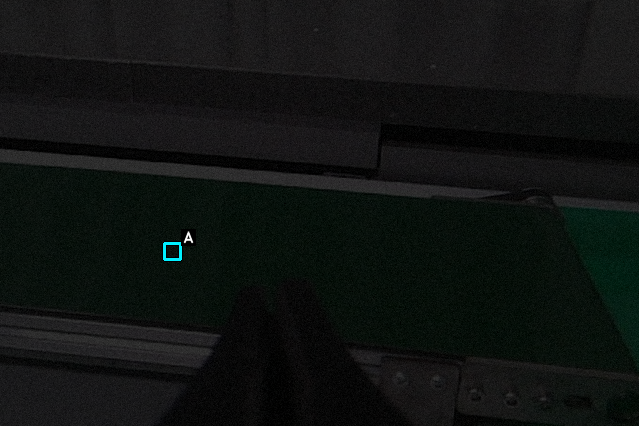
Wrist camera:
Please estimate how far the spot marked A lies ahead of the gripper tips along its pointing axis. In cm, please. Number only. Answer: 23.3
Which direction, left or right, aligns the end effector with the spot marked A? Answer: left
